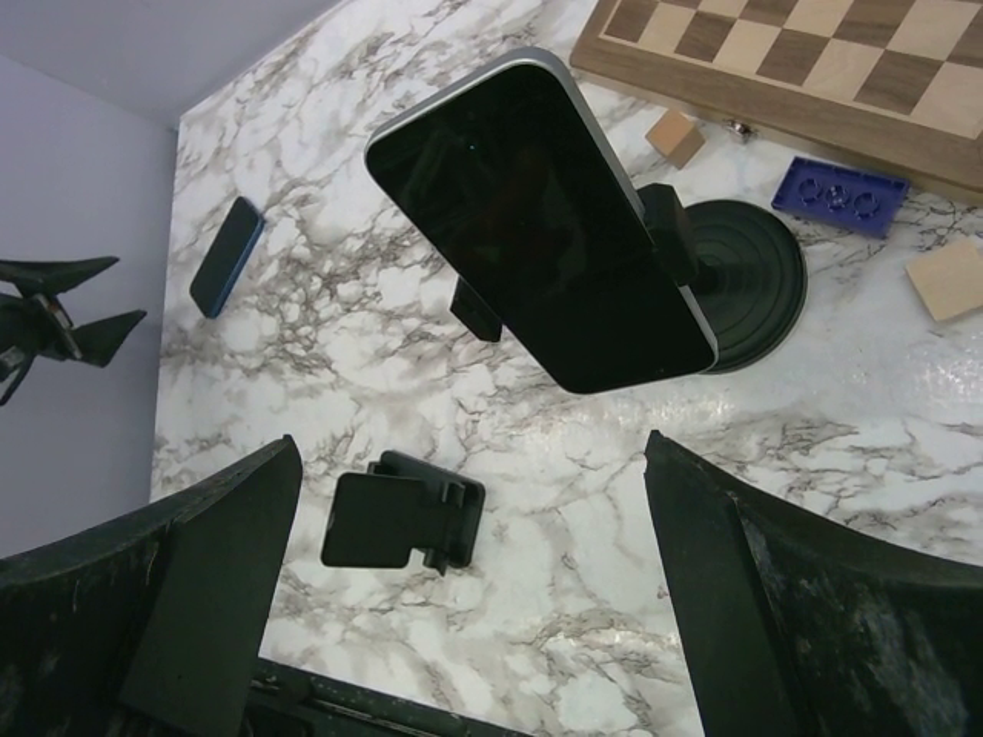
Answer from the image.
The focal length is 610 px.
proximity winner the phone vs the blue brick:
phone
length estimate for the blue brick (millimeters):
65
